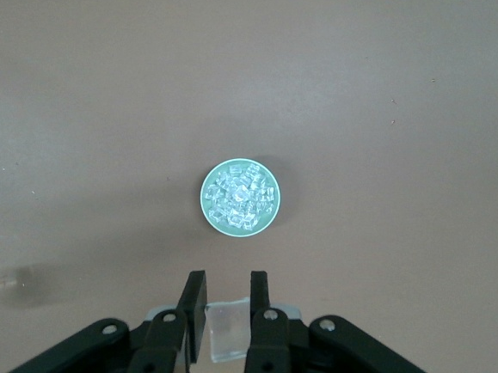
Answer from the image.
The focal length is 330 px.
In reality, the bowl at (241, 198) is 137 mm wide.
